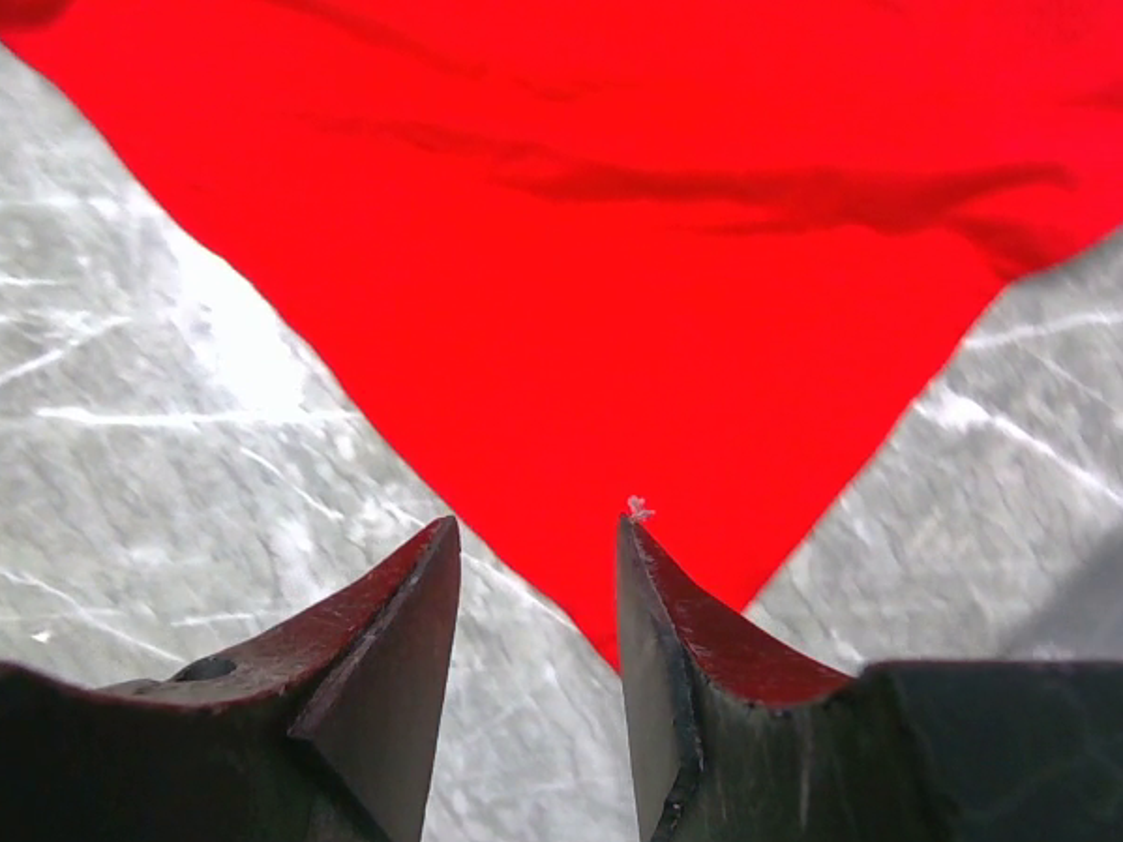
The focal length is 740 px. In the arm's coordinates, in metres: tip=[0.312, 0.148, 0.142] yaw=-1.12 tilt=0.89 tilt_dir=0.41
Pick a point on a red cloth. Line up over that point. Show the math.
Red cloth: at (610, 252)
Spot straight below the gripper: (534, 499)
Gap right in the picture ≈ 0.029 m
Gap up in the picture ≈ 0.094 m
Picture right, in the arm's axes = (cos(yaw), sin(yaw)) = (cos(-1.12), sin(-1.12)) = (0.436, -0.900)
Picture up, in the arm's axes = (-sin(yaw), cos(yaw)) = (0.900, 0.436)
Move = gap right · picture right + gap up · picture up = 0.029 · (0.436, -0.900) + 0.094 · (0.900, 0.436) = (0.097, 0.015) m
New position = tip + move = (0.312, 0.148) + (0.097, 0.015) = (0.409, 0.163) m
Length of the move = √(0.097² + 0.015²) = 0.098 m
Lined up before moving (within 0.02 m)? 0.098 ≥ 0.02, so no
